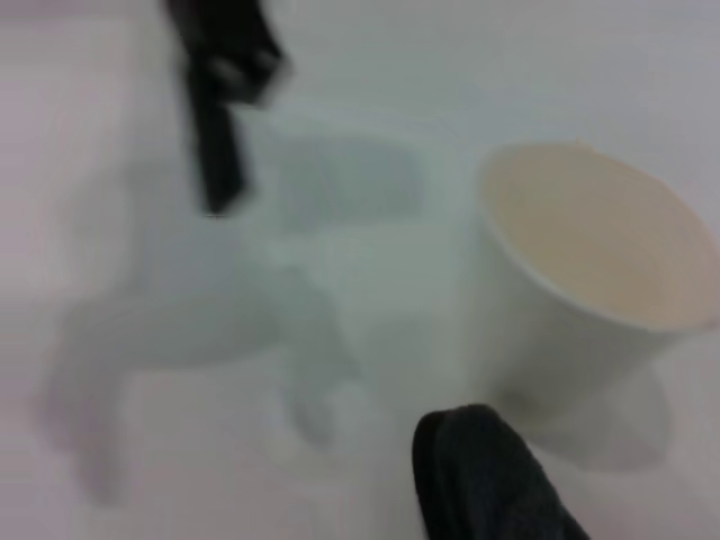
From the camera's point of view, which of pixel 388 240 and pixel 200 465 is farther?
pixel 388 240

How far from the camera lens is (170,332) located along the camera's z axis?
252mm

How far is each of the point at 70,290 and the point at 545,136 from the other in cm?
25.2

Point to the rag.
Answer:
(484, 478)

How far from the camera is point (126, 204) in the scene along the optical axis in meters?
0.29

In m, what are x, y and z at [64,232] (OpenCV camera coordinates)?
(-0.120, -0.016, 0.272)

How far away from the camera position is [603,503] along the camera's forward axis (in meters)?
0.24

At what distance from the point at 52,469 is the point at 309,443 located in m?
0.08

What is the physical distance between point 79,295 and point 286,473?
0.337ft

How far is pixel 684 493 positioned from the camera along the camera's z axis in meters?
0.25

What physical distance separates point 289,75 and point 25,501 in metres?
0.24

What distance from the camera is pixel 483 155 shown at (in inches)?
13.90

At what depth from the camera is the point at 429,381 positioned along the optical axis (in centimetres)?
25.9

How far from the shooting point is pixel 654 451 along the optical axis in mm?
258

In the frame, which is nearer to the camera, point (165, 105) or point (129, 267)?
point (129, 267)

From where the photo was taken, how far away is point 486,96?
0.39 meters

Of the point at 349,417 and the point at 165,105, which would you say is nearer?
the point at 349,417

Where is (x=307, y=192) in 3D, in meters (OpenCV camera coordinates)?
(-0.027, -0.036, 0.311)
